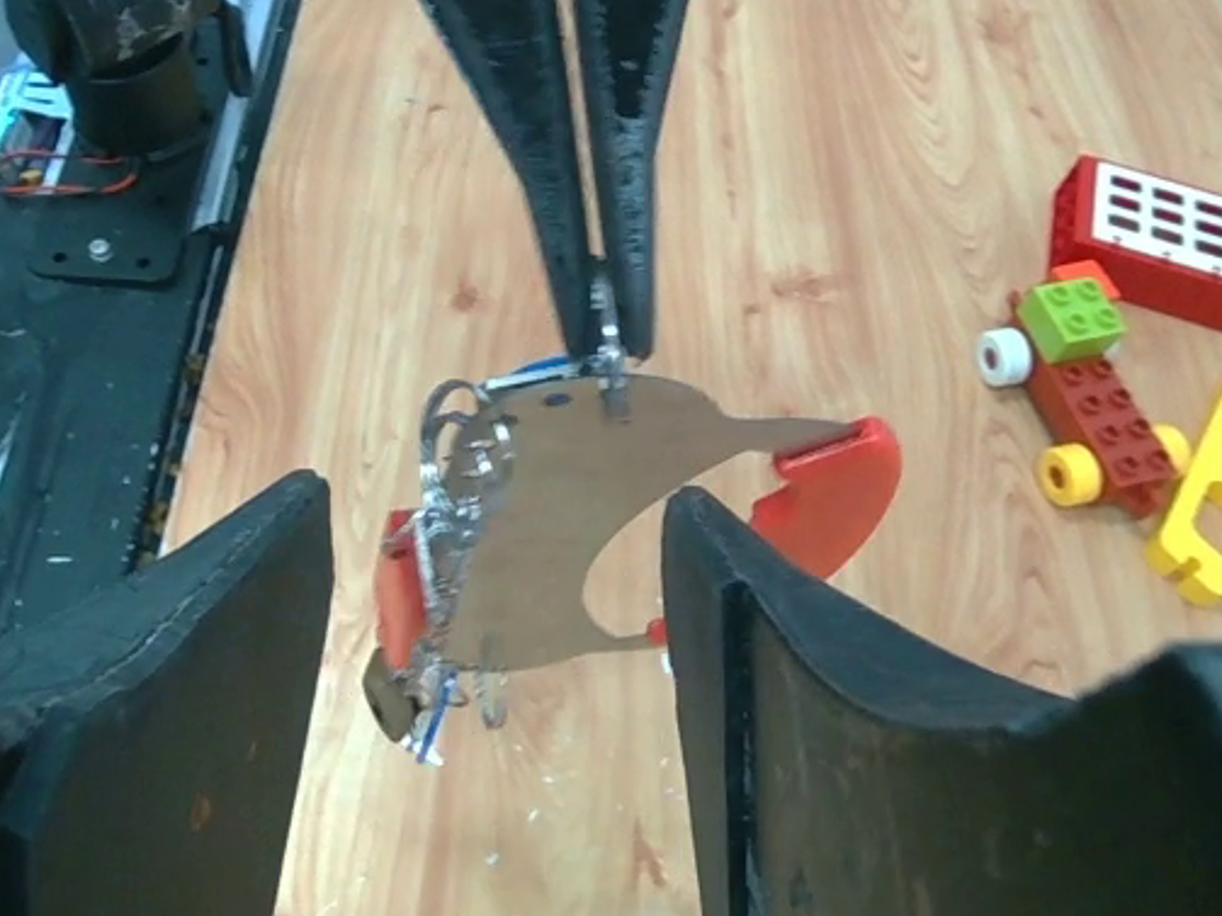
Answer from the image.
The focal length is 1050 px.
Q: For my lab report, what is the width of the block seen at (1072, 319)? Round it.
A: 4 cm
